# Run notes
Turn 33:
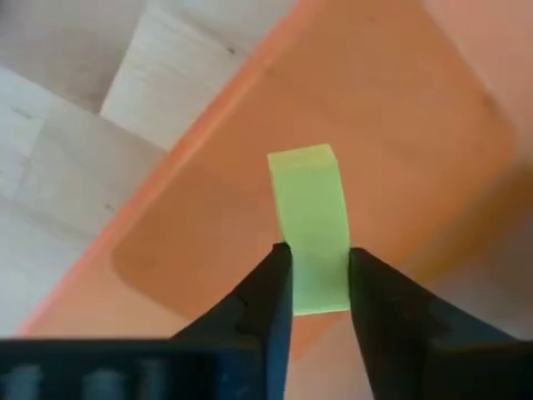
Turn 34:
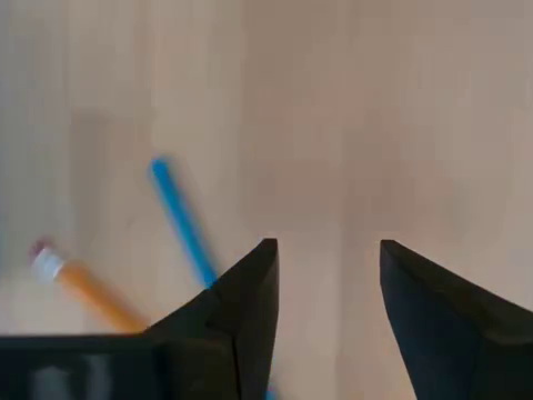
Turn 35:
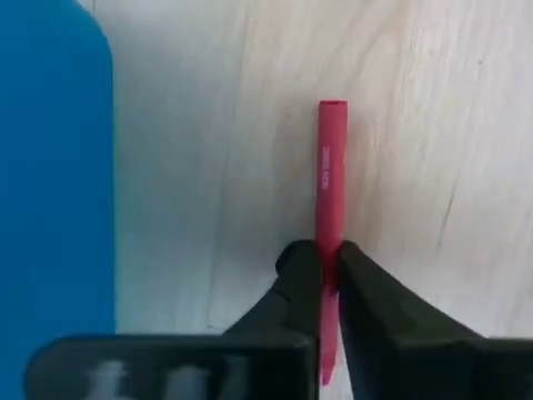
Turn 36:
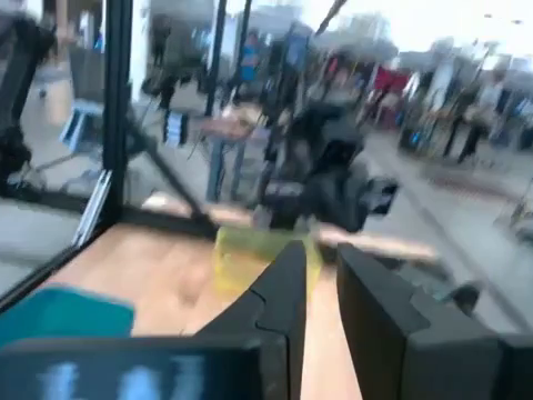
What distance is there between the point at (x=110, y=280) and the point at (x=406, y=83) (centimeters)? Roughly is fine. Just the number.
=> 527
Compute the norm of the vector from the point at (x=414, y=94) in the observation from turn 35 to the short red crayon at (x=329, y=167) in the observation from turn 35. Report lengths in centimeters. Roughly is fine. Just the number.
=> 3
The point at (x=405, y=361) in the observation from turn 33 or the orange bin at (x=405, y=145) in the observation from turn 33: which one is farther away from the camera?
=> orange bin at (x=405, y=145) in the observation from turn 33
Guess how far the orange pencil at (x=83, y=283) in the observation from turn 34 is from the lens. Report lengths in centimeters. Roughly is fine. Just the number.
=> 21
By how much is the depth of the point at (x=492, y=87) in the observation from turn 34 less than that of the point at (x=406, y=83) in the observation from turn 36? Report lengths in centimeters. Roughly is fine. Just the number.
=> 484
